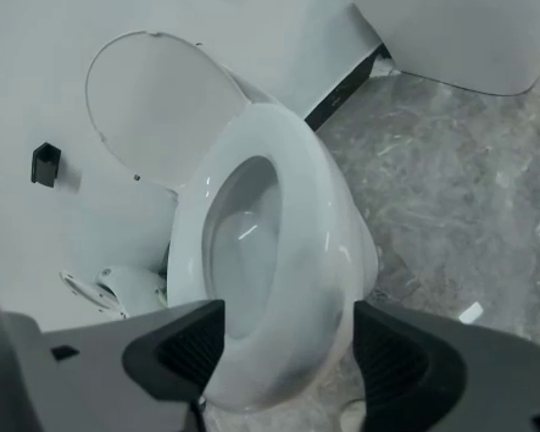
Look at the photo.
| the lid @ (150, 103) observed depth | 36.9 cm |
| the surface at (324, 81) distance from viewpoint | 73.6 cm |
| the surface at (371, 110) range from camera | 66.9 cm |
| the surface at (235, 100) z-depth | 38.5 cm |
